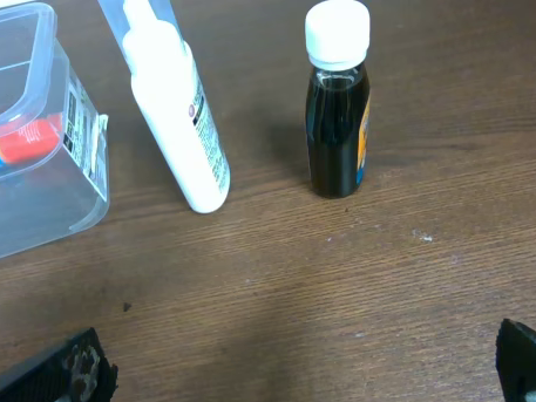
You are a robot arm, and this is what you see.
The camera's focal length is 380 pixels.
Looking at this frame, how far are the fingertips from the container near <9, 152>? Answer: Roughly 18.2 centimeters.
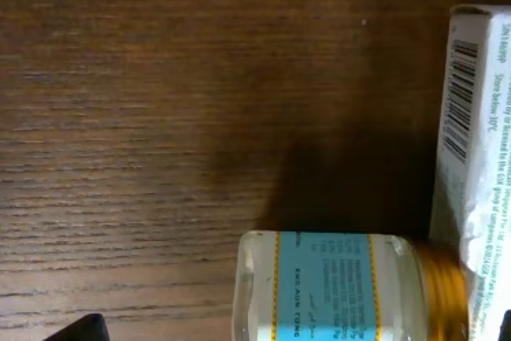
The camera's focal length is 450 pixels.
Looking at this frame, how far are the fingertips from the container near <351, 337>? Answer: Roughly 1.0 centimeters.
